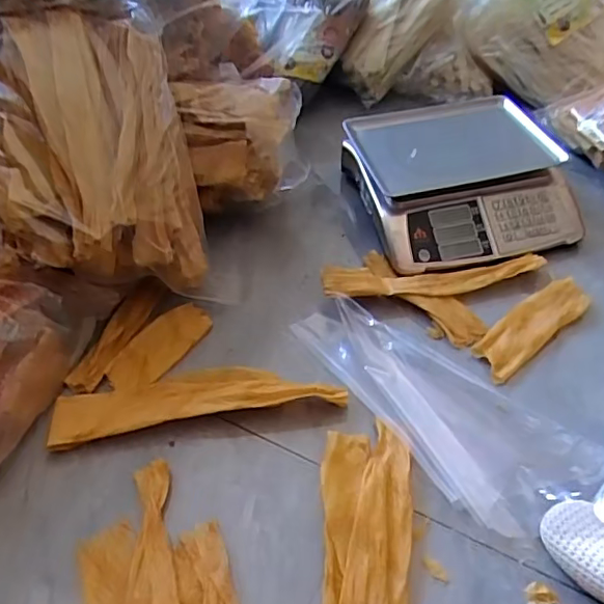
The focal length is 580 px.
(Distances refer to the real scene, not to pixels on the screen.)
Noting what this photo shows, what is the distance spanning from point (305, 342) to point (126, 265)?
277mm

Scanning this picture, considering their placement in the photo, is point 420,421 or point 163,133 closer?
point 420,421

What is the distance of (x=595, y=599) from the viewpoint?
1.973ft

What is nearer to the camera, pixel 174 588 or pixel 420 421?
pixel 174 588

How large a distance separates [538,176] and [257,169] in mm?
463

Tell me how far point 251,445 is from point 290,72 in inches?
32.77

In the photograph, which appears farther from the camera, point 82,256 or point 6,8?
point 6,8

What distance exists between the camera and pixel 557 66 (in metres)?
1.158

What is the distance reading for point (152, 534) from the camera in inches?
25.58

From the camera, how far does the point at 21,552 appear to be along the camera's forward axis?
67.2 cm

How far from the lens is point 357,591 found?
23.53 inches

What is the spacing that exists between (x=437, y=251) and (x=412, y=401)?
0.277 metres

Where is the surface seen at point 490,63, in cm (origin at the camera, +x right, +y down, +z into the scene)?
(39.7, -50.2, 122.0)

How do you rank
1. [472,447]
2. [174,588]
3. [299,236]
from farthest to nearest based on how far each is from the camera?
[299,236], [472,447], [174,588]

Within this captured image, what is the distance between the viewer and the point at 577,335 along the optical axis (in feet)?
2.731

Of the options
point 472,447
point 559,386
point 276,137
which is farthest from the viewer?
point 276,137

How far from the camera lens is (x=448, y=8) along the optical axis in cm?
122.7

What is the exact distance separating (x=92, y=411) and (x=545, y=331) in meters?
0.634

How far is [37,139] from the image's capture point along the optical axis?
2.492 feet

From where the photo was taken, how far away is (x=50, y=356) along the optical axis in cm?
76.5

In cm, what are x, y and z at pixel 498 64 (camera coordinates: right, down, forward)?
(41.6, -50.2, 122.4)

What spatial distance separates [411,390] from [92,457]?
0.417 meters

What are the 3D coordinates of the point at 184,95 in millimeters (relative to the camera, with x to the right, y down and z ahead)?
(-198, -346, 972)
